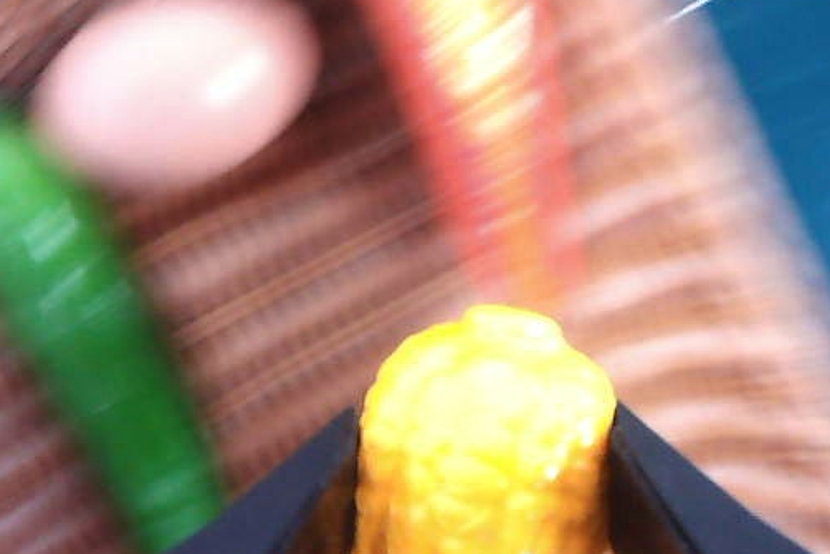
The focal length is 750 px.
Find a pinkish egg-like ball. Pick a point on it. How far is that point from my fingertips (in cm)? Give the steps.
Where the fingertips would meet: pixel (489, 426), depth ≈ 12.3 cm
Pinkish egg-like ball: pixel (194, 71), depth ≈ 17.4 cm
Ahead = object depth - fingertip depth = 17.4 - 12.3 = 5.1 cm
Right of the fingertips ≈ -6.8 cm
Down from the fingertips ≈ -7.0 cm
Distance = √(ahead² + right² + down²) = √(5.1² + (-6.8)² + (-7.0)²) = 11.0 cm
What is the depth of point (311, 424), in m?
0.213
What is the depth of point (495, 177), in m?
0.191
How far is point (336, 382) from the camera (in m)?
0.214
